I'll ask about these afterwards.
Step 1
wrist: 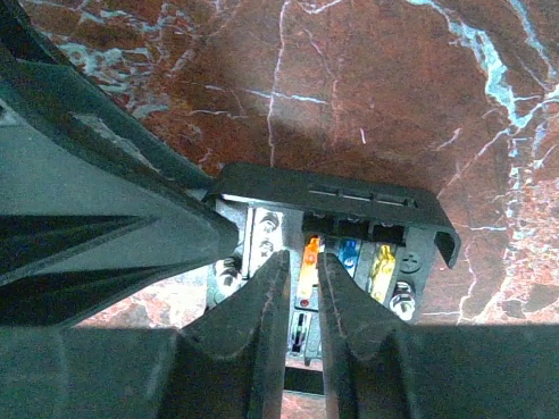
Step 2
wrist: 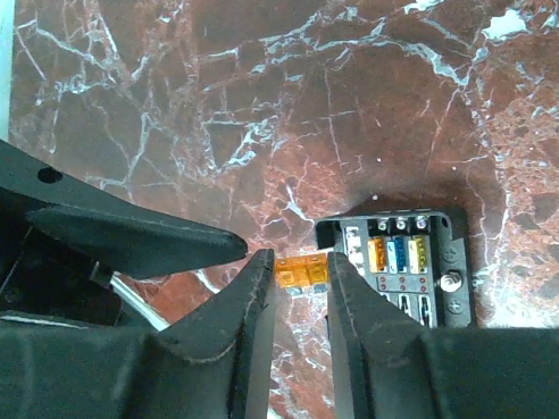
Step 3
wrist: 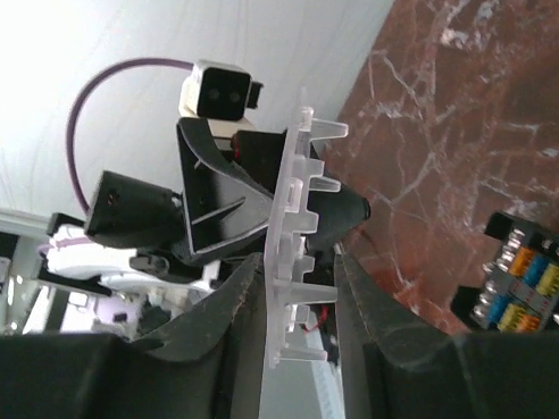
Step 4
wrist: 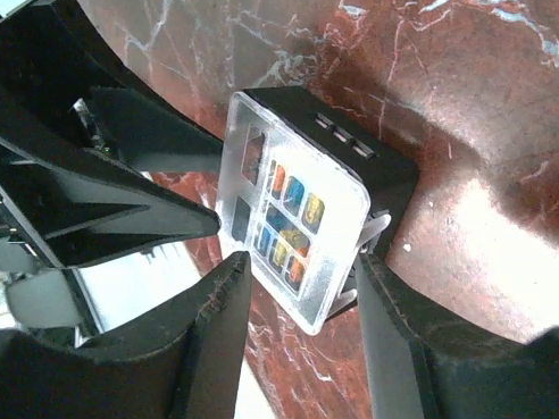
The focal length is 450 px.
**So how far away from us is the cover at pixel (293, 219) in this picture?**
7.7 inches.

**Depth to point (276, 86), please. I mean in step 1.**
6.3 inches.

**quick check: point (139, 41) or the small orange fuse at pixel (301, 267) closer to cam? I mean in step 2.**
The small orange fuse at pixel (301, 267).

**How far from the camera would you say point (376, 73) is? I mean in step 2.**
10.9 inches.

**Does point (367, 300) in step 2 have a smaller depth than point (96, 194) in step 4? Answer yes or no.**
Yes.

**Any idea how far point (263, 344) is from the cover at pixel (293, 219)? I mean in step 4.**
6.2 inches.

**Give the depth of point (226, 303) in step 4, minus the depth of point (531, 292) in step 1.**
-3.3 inches.

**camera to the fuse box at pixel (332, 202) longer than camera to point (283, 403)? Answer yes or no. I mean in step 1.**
No.

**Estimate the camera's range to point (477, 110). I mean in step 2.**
9.5 inches.

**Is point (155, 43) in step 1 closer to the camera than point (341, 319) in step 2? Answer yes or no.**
No.

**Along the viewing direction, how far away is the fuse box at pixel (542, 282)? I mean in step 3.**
10.2 inches.

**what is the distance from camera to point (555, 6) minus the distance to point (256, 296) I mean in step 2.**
4.1 inches.

